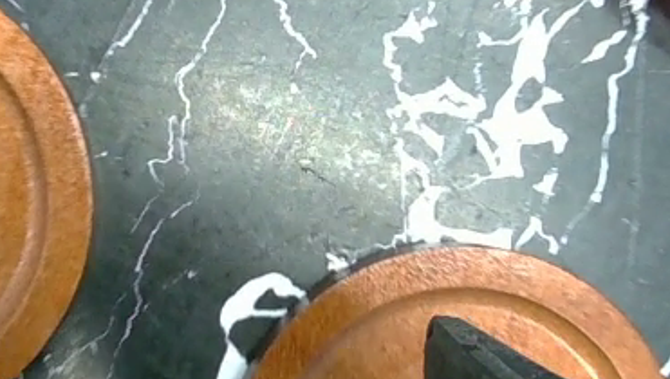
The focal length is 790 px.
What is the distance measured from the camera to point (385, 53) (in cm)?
19.6

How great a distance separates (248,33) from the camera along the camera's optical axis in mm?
191

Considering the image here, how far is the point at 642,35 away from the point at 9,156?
0.157 m

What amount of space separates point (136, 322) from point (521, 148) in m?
0.104

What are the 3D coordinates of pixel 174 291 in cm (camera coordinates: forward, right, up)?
(18.7, -3.9, -2.5)

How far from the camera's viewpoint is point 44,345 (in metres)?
0.170

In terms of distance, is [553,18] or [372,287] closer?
[372,287]

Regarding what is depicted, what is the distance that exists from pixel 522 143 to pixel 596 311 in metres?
0.044

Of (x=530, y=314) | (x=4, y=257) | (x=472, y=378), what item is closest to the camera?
(x=472, y=378)

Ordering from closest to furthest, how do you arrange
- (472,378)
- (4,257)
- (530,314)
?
(472,378)
(4,257)
(530,314)

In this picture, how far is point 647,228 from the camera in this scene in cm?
20.8

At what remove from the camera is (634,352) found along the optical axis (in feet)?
0.634

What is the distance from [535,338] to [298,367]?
0.187 feet

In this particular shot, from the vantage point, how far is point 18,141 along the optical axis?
0.172m

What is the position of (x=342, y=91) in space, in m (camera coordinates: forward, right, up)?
(0.194, 0.001, 0.024)

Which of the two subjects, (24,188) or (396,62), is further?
(396,62)

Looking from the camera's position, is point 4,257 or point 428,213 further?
point 428,213

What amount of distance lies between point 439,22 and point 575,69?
1.42 inches

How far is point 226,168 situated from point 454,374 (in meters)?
0.083

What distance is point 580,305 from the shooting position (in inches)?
7.53

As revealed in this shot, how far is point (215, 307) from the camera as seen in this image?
0.619ft

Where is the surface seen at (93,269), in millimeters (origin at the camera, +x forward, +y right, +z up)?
(184, -59, -19)

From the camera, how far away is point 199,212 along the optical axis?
18.8 cm
